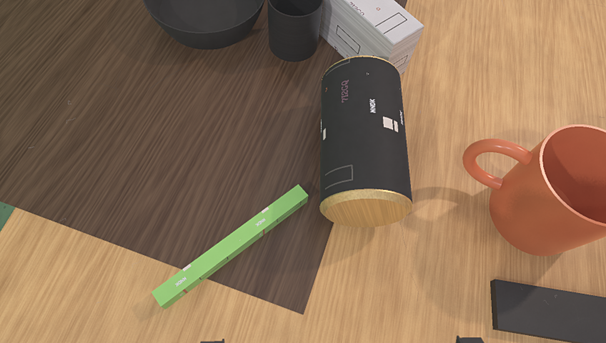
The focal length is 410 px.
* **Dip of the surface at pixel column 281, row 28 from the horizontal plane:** 90 deg
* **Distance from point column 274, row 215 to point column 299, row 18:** 16.8 centimeters
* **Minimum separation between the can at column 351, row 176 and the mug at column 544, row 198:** 4.4 centimeters
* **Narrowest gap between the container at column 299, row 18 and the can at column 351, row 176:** 4.9 centimeters
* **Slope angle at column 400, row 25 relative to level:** 0 deg
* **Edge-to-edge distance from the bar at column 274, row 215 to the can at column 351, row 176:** 1.2 centimeters
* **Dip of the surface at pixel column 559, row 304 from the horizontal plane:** 0 deg
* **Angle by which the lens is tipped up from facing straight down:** 27 deg
